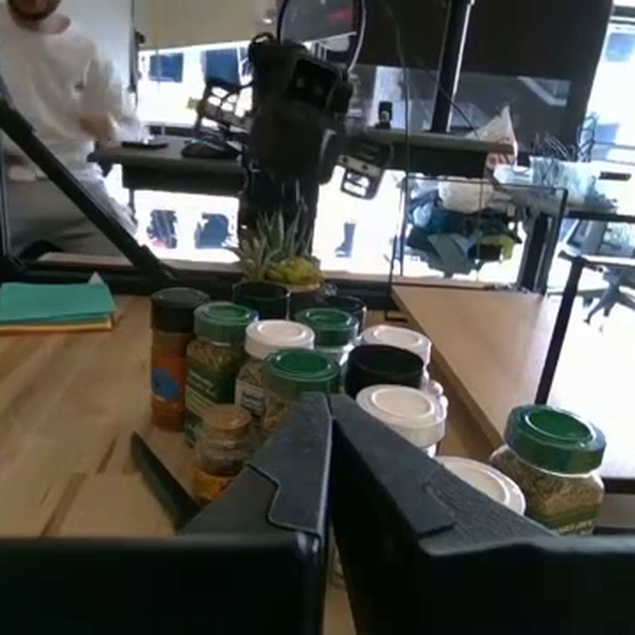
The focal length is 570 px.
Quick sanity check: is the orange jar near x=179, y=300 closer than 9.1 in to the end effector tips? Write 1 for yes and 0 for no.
0

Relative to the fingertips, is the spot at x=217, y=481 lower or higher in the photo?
lower

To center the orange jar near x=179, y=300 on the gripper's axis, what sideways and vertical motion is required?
3.2 in left, then 3.1 in down

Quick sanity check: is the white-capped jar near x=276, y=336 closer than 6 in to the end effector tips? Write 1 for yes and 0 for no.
0

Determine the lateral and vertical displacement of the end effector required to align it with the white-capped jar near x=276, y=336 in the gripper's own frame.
0.4 in left, then 3.1 in down

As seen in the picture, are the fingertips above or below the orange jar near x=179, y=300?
below

